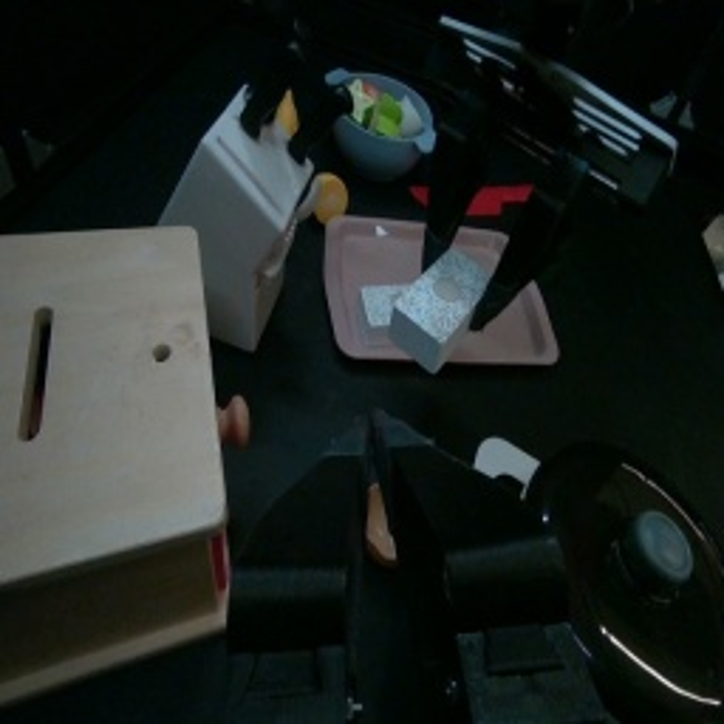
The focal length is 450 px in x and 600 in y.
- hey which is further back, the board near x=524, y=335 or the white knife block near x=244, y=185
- the board
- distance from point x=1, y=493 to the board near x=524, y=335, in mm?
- 449 mm
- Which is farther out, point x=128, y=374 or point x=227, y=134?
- point x=227, y=134
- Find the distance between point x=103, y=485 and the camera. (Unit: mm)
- 212 mm
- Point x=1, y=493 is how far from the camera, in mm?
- 201 mm
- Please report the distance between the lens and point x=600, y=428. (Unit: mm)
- 433 mm
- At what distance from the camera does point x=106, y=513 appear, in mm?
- 206 mm
